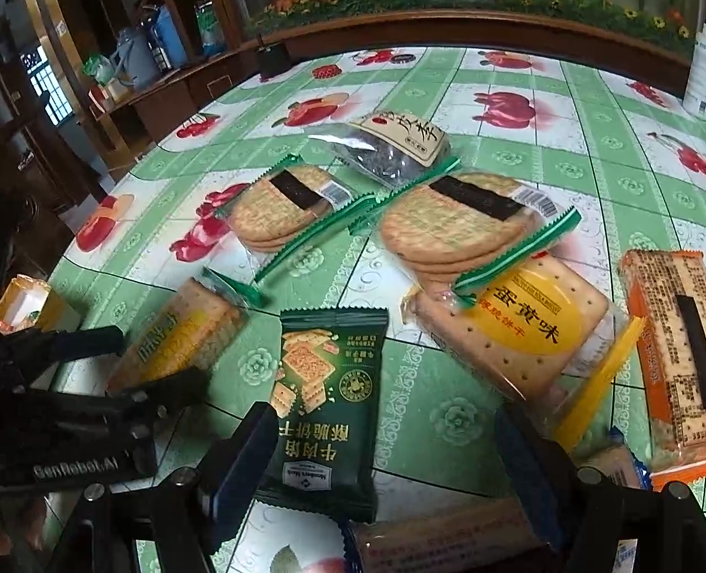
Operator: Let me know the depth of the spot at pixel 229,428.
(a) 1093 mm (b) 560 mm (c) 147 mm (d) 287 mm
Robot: (c)
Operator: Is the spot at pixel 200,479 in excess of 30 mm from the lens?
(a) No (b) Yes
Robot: (b)
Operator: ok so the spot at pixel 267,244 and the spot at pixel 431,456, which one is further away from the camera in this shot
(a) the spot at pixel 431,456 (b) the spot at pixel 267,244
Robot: (b)
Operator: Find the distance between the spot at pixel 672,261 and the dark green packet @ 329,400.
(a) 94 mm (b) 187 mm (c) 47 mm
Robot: (b)
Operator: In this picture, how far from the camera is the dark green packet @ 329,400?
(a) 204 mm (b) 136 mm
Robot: (b)
